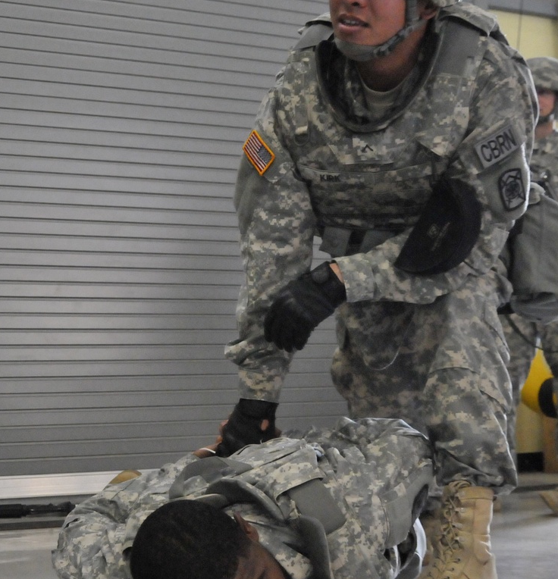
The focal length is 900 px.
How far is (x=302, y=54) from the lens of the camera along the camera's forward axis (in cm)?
204

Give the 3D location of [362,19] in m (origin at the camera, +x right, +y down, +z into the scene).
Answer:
(0.17, -0.56, 1.87)

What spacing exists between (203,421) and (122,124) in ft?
4.58

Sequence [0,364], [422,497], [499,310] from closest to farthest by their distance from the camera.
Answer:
[422,497] → [499,310] → [0,364]

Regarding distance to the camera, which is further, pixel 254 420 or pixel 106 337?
pixel 106 337

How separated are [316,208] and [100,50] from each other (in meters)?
2.34

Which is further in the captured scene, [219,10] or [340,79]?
[219,10]

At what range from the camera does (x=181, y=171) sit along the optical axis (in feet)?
13.7

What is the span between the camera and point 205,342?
4.11 m

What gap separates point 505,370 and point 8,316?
8.31 ft

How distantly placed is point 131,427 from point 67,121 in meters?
1.38

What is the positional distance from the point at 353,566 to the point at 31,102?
9.84 feet

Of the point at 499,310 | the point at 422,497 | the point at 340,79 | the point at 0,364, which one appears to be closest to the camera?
the point at 422,497

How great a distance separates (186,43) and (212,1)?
10.3 inches

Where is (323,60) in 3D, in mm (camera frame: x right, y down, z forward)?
(100, -516, 2024)

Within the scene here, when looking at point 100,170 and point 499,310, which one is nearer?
point 499,310

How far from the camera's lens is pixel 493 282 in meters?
1.99

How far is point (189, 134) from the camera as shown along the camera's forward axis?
422 centimetres

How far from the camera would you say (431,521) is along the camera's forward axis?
2.23m

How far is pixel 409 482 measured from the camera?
5.42ft

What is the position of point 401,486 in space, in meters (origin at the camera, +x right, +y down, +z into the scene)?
(0.22, 0.36, 1.63)

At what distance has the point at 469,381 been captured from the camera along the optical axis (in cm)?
176

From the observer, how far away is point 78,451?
12.6 feet
